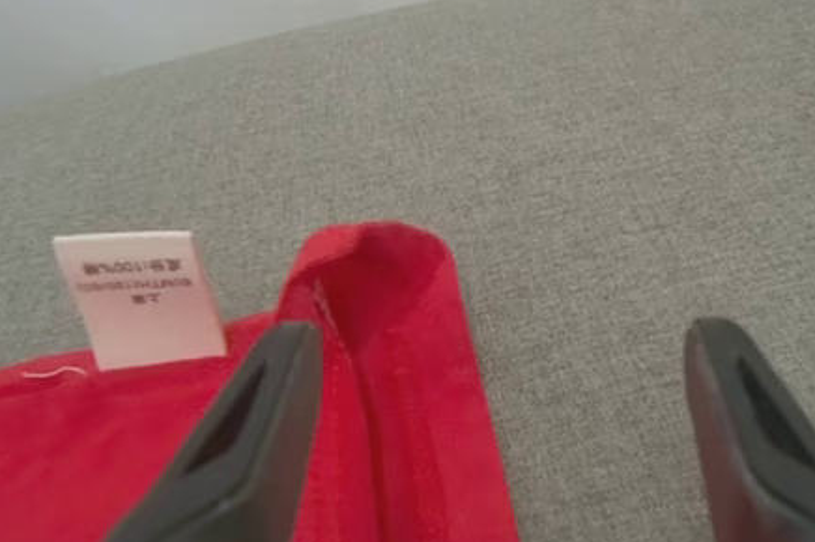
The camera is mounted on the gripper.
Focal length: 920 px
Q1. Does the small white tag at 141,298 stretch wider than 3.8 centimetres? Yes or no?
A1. No.

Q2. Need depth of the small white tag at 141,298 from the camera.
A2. 172 millimetres.

